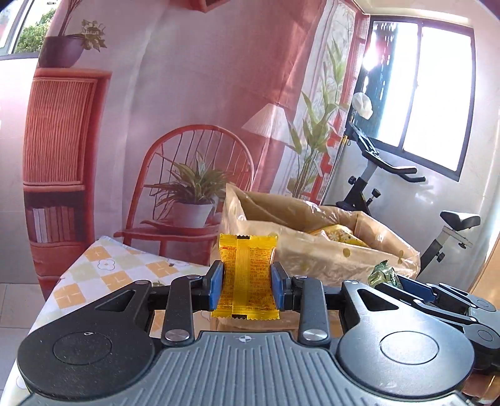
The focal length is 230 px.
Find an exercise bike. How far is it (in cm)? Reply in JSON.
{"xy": [355, 202], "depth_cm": 126.3}
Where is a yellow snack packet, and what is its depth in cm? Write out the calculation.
Location: (247, 257)
Edges: (245, 318), (248, 236)
Size in the image = √((248 − 245)² + (318 − 236)²) = 82 px
Physical size ≈ 5.0 cm
Distance from the camera = focal length × physical size ÷ size in the image = 230 × 5.0 ÷ 82 = 14.0 cm
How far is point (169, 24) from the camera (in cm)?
42.9
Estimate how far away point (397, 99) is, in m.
1.354
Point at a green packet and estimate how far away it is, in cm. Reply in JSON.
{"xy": [382, 272], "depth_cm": 20.0}
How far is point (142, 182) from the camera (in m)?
0.594
